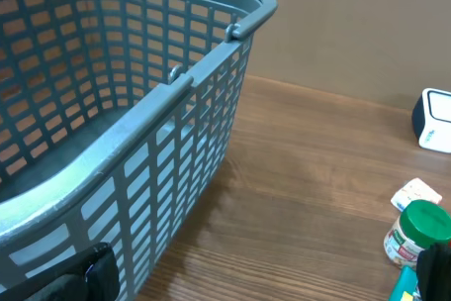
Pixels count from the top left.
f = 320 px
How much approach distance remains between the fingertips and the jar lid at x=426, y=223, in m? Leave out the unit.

0.260

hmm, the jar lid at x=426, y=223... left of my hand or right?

right

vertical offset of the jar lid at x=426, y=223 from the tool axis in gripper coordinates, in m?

0.203 down

